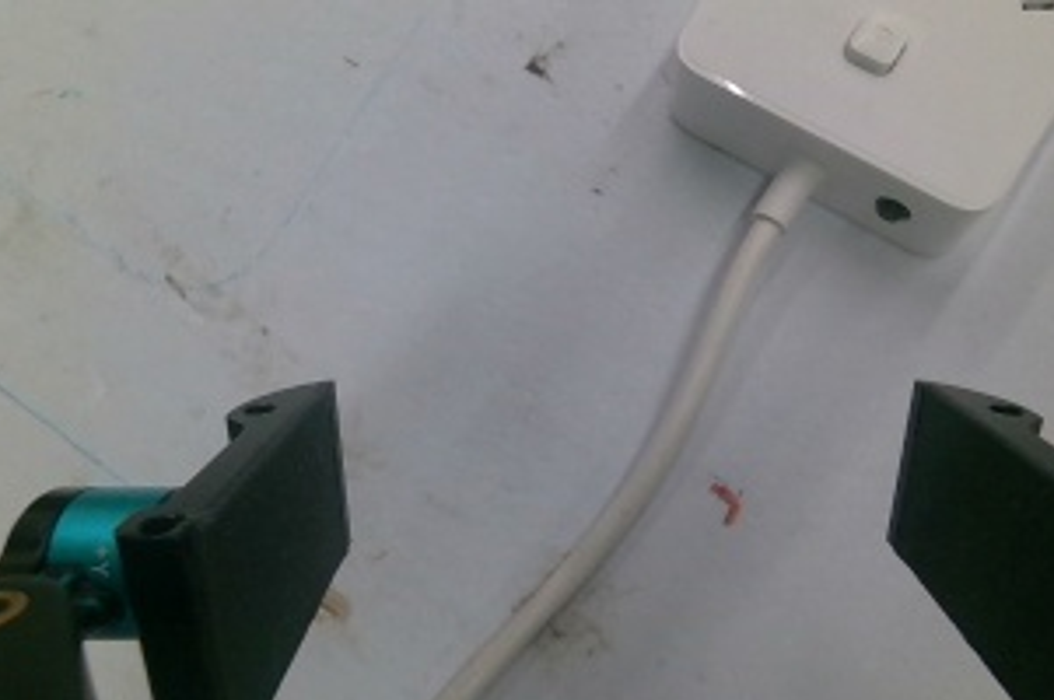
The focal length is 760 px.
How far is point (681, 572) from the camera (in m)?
0.197
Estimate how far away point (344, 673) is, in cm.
20.5
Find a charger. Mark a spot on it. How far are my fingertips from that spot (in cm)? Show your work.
Where the fingertips would meet: at (618, 470), depth ≈ 11.4 cm
Charger: at (905, 92), depth ≈ 17.6 cm
Ahead = object depth - fingertip depth = 17.6 - 11.4 = 6.2 cm
Right of the fingertips ≈ 7.2 cm
Down from the fingertips ≈ -8.4 cm
Total distance = √(ahead² + right² + down²) = √(6.2² + 7.2² + (-8.4)²) = 12.7 cm
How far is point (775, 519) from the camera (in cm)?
19.5
